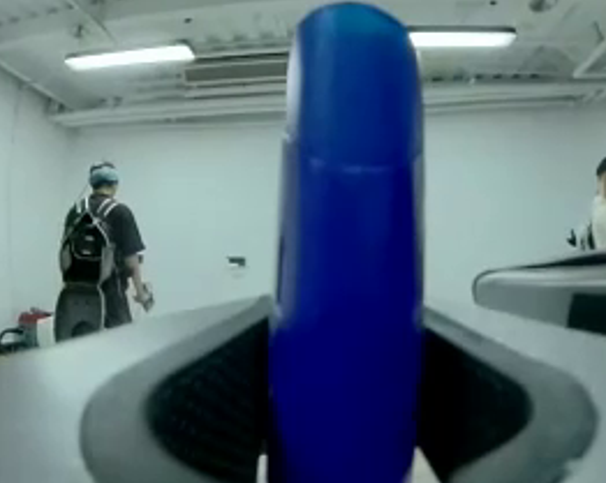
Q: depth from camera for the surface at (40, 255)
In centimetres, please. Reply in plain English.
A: I'd estimate 338 centimeters.
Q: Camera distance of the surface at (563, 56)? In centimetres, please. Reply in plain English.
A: That's 255 centimeters.
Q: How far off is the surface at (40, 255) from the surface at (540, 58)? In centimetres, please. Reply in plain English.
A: Around 550 centimeters.
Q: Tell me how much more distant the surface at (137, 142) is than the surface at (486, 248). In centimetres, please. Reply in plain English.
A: 47 centimeters.
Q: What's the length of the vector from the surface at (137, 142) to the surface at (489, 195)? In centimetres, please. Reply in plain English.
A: Best guess: 371 centimeters.
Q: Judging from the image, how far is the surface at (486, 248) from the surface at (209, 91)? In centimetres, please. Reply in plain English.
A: It comes to 300 centimeters.
